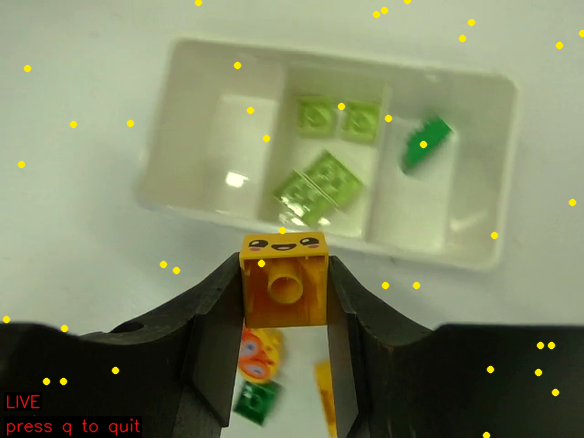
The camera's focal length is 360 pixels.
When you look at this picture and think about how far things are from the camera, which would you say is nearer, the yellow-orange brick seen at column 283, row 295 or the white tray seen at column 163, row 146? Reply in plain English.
Pretty sure it's the yellow-orange brick.
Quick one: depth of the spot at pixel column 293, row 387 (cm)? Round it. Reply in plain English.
Roughly 33 cm.
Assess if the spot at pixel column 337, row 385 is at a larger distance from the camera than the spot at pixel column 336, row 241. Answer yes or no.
no
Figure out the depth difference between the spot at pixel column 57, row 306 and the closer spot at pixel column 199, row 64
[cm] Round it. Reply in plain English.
I'd say 6 cm.
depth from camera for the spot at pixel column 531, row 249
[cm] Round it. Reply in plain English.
About 32 cm from the camera.
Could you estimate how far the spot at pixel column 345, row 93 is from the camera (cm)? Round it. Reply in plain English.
Looks like 32 cm.
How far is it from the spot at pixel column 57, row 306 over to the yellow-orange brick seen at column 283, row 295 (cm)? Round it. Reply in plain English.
Somewhere around 34 cm.
